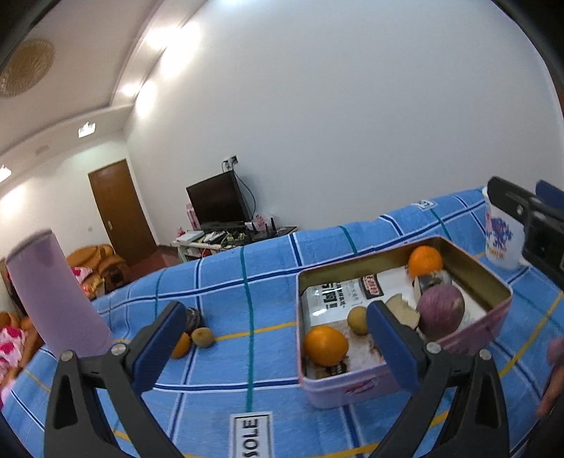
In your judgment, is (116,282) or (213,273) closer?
(213,273)

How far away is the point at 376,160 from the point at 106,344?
4.391 ft

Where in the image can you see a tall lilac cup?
[53,292]

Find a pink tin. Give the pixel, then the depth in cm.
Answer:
[338, 391], 11.9 cm

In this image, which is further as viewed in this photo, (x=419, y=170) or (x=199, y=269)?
(x=419, y=170)

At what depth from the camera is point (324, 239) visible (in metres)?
0.303

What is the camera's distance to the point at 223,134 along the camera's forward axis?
1674 millimetres

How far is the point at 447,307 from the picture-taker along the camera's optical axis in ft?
0.413

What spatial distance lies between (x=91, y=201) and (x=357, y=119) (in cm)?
445.2

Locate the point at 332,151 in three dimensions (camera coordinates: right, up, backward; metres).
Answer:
(0.352, 0.547, -1.203)

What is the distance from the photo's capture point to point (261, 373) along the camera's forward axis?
18.2 cm

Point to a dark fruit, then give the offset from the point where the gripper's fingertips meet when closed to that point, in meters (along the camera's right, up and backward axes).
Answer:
(195, 317), offset (-0.104, -0.065, -0.126)

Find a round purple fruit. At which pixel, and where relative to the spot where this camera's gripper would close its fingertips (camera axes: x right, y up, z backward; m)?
[441,310], offset (0.133, -0.021, 0.002)

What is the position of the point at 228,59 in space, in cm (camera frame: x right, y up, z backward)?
(-38.3, 149.0, -126.7)

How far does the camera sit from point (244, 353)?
213mm

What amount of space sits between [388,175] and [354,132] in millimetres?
311

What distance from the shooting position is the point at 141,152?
9.631 ft

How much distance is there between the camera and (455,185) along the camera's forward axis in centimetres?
81.6

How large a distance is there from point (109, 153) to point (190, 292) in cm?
470.1

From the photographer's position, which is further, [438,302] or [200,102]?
[200,102]

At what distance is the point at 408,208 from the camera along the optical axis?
29.8 cm

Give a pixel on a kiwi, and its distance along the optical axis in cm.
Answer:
[203, 336], 23.1 cm
